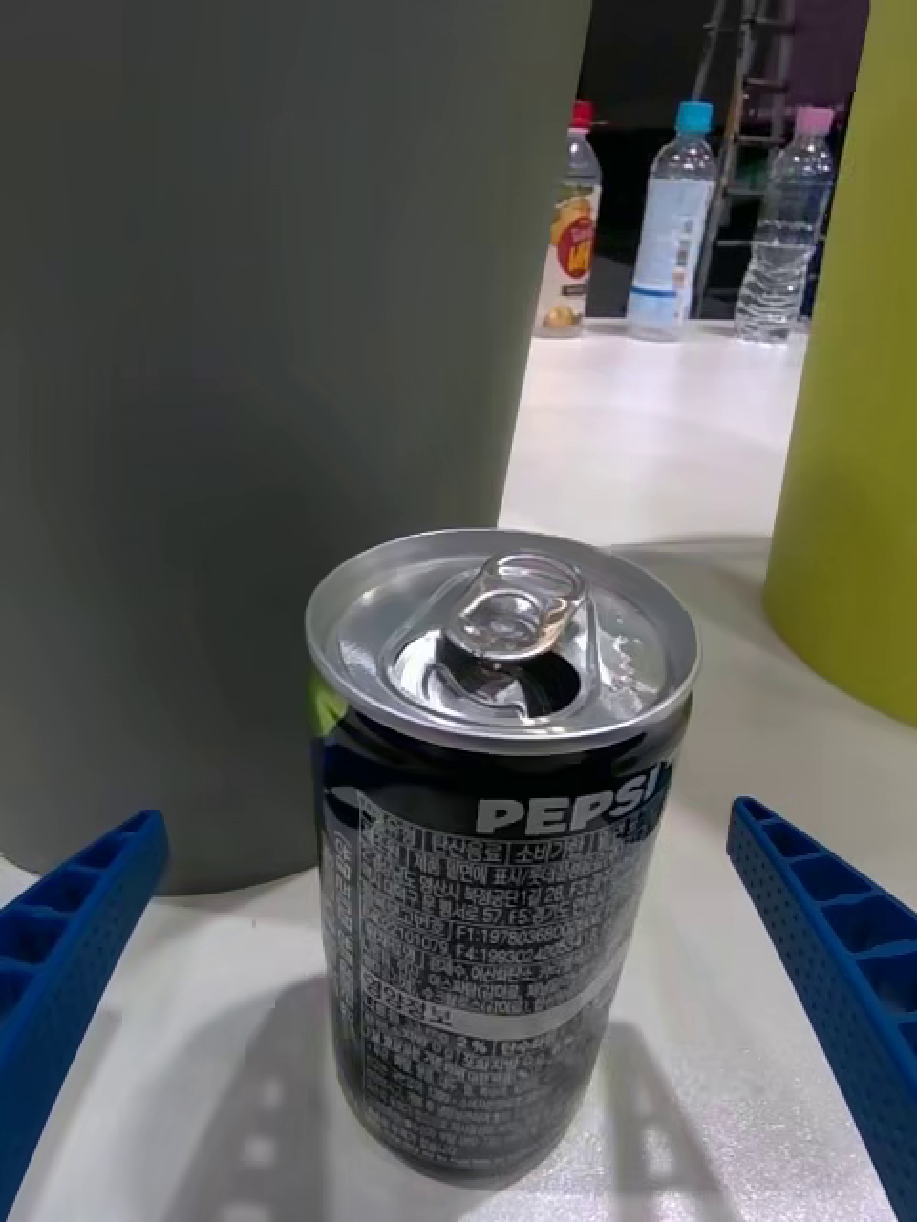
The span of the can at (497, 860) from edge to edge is 5 centimeters.
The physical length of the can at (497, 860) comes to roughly 11 centimeters.
